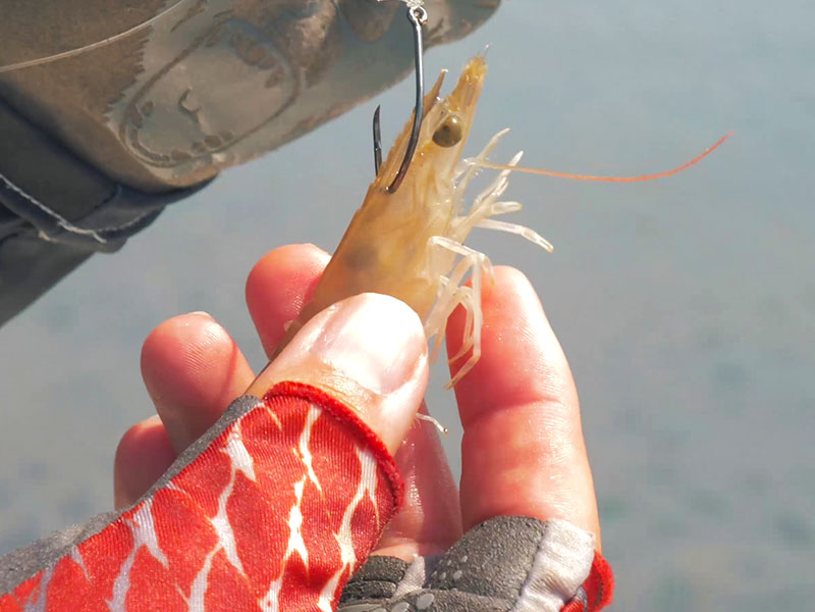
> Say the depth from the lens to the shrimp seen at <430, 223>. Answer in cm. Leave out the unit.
21.9
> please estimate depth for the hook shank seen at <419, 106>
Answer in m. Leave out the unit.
0.190
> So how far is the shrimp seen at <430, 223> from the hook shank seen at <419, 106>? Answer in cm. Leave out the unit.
3.3
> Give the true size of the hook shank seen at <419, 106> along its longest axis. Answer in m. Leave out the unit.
0.027
